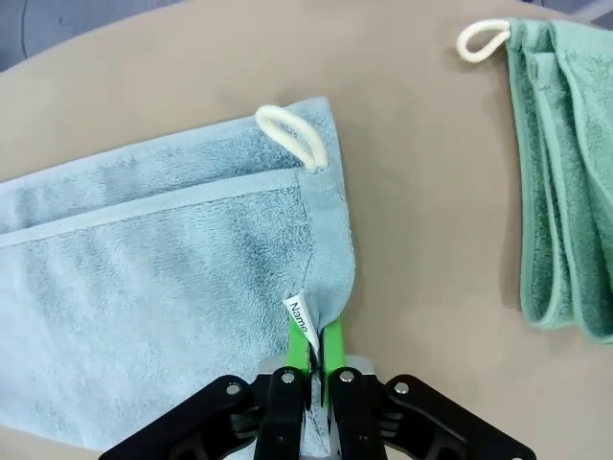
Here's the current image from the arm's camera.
Query: Pixel 576,57 closer than 0.072 meters to the lens?
Result: No
Query: Distance from camera to pixel 604,220: does it exceed 0.3 meters?
Result: No
Query: Determine whether pixel 572,206 is positioned at a distance of less than 0.2 meters from the camera.
Result: Yes
Query: what is distance of pixel 403,68 to the camera
Result: 0.149 meters
